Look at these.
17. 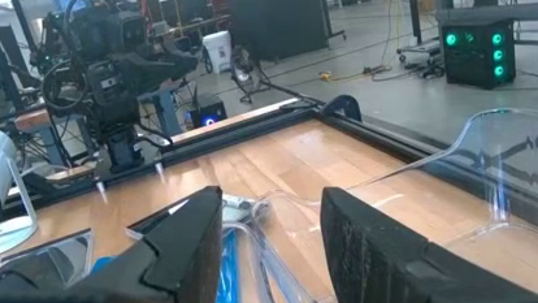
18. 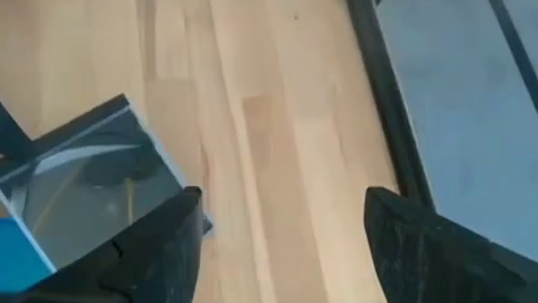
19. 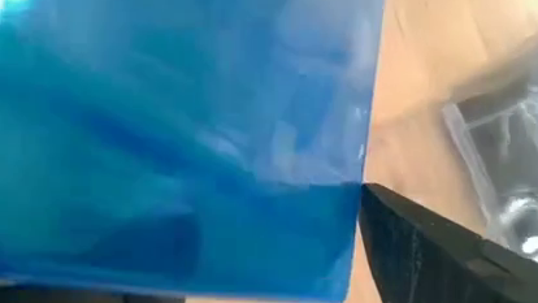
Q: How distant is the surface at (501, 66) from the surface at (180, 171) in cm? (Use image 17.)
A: The estimated distance from the surface at (501, 66) to the surface at (180, 171) is 302 centimetres.
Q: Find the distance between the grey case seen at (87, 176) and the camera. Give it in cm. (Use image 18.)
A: In camera coordinates, the grey case seen at (87, 176) has a depth of 33 centimetres.
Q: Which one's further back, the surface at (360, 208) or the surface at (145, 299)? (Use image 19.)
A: Of the surface at (360, 208) and the surface at (145, 299), the one farther from the camera is the surface at (360, 208).
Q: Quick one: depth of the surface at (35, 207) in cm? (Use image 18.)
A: Relative to the camera, the surface at (35, 207) sits at a depth of 31 centimetres.
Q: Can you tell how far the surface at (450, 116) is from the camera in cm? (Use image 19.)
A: From the lens, the surface at (450, 116) is about 24 centimetres away.
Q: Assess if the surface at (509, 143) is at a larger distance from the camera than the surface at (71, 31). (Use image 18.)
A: yes
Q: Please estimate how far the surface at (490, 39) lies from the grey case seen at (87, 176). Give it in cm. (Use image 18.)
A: The vector from the surface at (490, 39) to the grey case seen at (87, 176) has a length of 180 centimetres.
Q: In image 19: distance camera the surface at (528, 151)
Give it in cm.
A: The estimated depth of the surface at (528, 151) from the camera is 26 centimetres.
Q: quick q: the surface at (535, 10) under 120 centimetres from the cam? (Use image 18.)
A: no
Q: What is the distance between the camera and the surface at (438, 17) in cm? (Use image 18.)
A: The depth of the surface at (438, 17) is 170 centimetres.
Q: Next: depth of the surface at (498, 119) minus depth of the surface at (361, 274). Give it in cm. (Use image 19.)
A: The camera's distance to the surface at (498, 119) is greater than its distance to the surface at (361, 274) by 5 centimetres.
